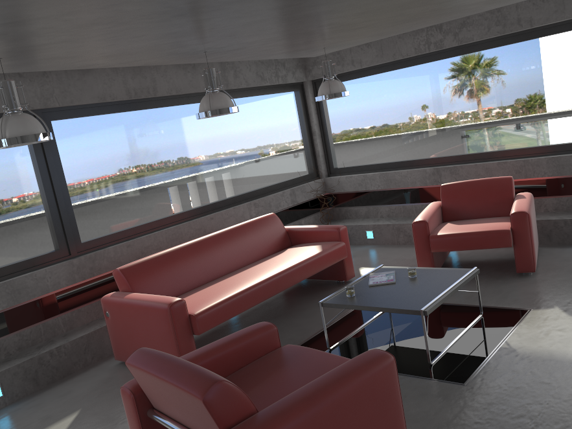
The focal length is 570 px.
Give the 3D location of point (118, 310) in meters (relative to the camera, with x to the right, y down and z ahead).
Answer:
(-1.48, 0.85, 5.10)

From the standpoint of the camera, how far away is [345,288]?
4.73 m

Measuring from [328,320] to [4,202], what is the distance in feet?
10.6

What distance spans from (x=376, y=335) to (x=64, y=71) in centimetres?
395

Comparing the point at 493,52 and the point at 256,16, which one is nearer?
the point at 256,16

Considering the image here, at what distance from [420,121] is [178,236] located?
3.64 metres

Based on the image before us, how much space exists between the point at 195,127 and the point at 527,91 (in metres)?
4.07

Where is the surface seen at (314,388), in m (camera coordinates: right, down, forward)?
(0.13, 0.82, 2.69)

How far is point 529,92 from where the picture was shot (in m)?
6.87

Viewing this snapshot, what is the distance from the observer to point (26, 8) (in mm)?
2699

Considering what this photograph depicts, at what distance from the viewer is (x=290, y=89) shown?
853 centimetres

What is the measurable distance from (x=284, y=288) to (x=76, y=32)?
121 inches

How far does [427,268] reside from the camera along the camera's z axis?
5.10 meters

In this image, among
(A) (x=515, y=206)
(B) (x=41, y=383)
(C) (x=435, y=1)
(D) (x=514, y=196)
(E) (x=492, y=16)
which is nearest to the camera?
(C) (x=435, y=1)

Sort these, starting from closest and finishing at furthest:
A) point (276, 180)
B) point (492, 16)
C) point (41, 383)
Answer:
1. point (41, 383)
2. point (492, 16)
3. point (276, 180)

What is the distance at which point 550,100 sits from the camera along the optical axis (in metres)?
6.74

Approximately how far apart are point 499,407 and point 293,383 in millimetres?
1316

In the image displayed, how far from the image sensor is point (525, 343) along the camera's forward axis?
13.9 ft

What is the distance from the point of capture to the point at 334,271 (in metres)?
6.59

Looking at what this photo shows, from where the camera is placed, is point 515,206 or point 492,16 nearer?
point 515,206

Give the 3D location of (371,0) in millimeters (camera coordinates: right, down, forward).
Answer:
(607, -1514, 4081)

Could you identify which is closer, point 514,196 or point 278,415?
point 278,415

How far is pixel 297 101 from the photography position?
8715 millimetres
